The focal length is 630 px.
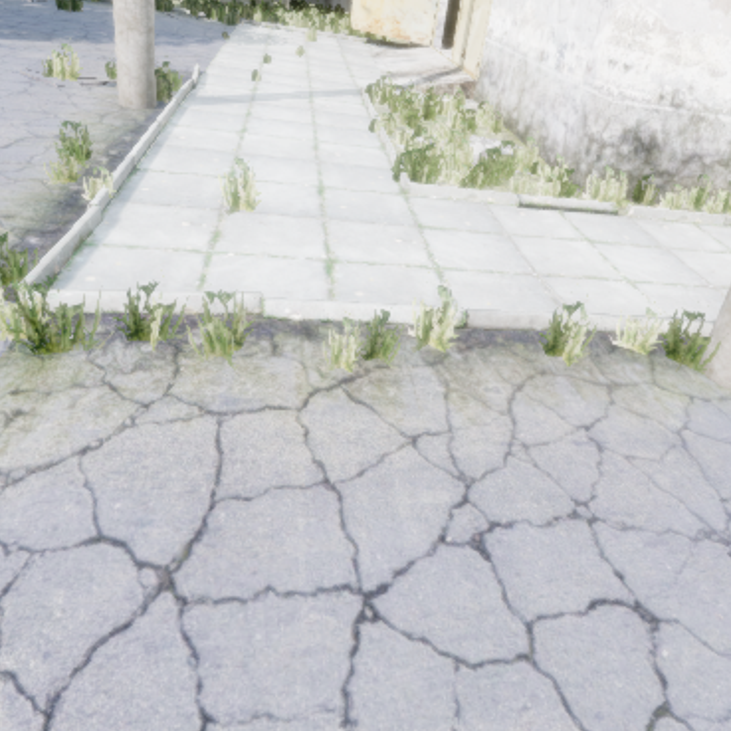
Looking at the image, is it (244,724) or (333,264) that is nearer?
(244,724)

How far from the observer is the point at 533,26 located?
10.2 meters

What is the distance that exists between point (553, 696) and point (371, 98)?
10.9 m

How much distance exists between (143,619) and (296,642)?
606 millimetres

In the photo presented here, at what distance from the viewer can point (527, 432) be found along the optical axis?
394 centimetres

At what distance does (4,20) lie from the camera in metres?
13.6

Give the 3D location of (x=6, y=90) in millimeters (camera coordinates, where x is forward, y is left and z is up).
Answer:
(9009, 4919, 3879)

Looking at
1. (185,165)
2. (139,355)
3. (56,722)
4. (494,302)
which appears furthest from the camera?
(185,165)

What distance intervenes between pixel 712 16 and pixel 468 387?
21.3 ft

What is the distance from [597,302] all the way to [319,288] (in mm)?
2466

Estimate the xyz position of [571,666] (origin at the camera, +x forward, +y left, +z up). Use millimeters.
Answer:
(2717, -869, -1225)

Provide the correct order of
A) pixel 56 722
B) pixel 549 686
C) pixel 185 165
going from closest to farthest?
pixel 56 722
pixel 549 686
pixel 185 165

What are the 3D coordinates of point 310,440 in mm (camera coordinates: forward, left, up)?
(3699, 287, -394)

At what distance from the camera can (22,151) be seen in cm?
703

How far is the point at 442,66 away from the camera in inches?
600

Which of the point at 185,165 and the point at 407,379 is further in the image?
the point at 185,165

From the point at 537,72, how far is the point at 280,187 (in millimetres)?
5718

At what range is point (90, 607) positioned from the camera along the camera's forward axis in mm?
2787

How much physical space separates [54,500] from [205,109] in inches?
310

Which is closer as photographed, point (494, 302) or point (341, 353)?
point (341, 353)

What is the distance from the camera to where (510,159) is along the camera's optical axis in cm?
840

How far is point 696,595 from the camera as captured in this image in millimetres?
3051

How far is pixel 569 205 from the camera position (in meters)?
7.65
